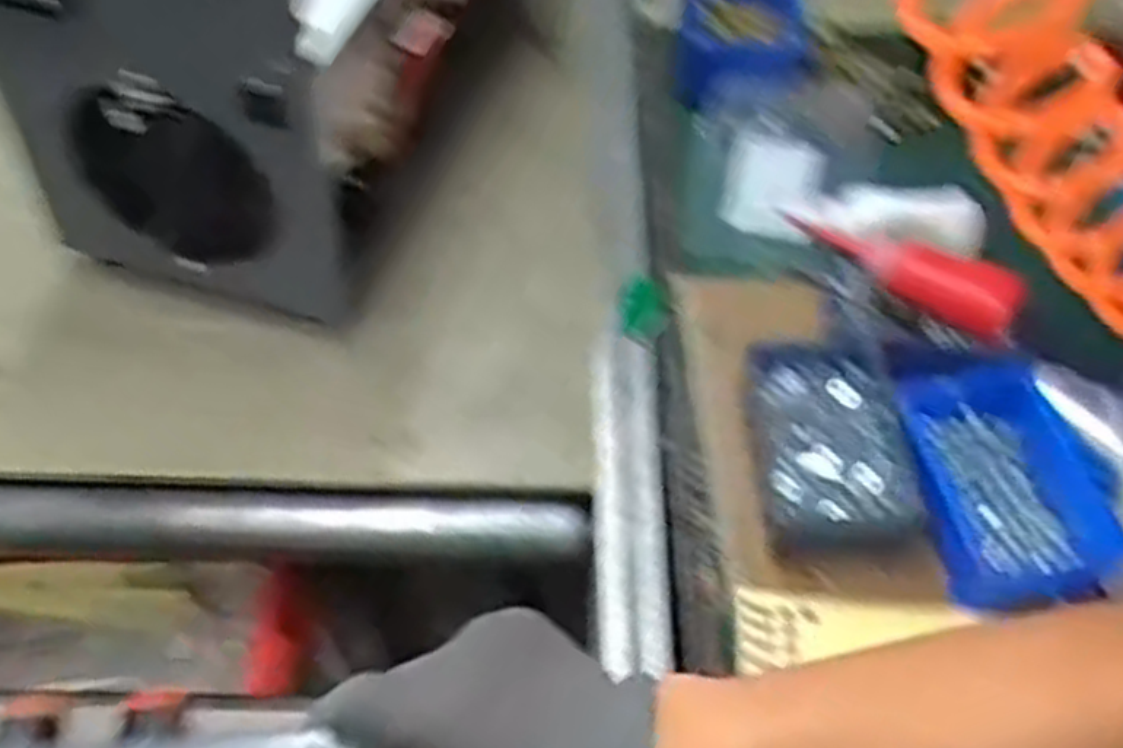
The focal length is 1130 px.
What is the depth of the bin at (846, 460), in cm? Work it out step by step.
Opposite edges: (834, 343), (834, 550)
Real size ≈ 13.4 cm
Size in pixels = 550 - 343 = 207 px
Distance from the camera = focal length · real size / size in pixels = 1130 · 13.4 / 207 = 73.1 cm
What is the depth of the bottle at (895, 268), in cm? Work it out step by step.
Opposite edges: (787, 216), (1018, 316)
Real size ≈ 17.5 cm
Size in pixels = √((1018 - 787)² + (316 - 216)²) = 252 px
Distance from the camera = focal length · real size / size in pixels = 1130 · 17.5 / 252 = 78.5 cm
